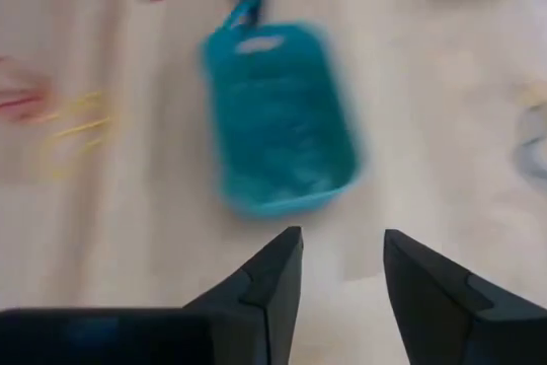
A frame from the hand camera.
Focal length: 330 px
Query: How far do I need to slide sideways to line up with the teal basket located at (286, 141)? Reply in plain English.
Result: Roughly 34 mm left for the teal basket.
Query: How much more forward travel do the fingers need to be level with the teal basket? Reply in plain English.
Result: Close to 193 mm.
